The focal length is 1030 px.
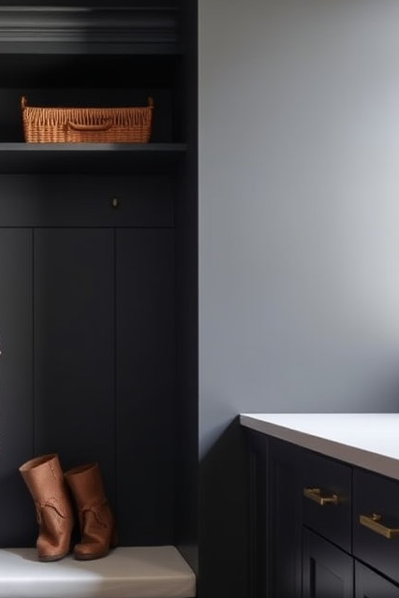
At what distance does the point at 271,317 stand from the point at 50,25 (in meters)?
1.10

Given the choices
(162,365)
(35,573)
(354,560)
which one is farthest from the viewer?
(162,365)

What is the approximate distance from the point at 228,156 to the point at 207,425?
2.46ft

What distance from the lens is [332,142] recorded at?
117 inches

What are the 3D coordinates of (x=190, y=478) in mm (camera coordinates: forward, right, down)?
(2982, -25, 525)

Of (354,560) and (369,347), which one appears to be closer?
(354,560)

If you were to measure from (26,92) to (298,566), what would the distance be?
193 cm

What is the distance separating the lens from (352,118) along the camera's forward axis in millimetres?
2988

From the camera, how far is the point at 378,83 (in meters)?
3.01

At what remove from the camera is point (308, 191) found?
2.96m

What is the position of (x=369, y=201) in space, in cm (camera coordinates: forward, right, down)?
(298, 47, -27)

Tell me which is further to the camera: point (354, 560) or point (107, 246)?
point (107, 246)

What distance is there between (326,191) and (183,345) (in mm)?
634

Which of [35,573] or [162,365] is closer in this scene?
[35,573]

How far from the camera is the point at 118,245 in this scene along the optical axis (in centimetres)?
340

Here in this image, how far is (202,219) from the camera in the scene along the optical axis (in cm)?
290

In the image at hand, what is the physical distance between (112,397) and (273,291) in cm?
75

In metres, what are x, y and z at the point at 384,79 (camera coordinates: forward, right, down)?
(3.01, 0.51, -0.61)

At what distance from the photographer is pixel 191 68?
10.0ft

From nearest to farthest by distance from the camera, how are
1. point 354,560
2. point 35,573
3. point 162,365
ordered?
point 354,560, point 35,573, point 162,365

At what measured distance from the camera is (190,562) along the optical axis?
9.85 ft

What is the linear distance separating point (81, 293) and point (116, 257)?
0.17m

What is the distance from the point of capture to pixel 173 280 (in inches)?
134
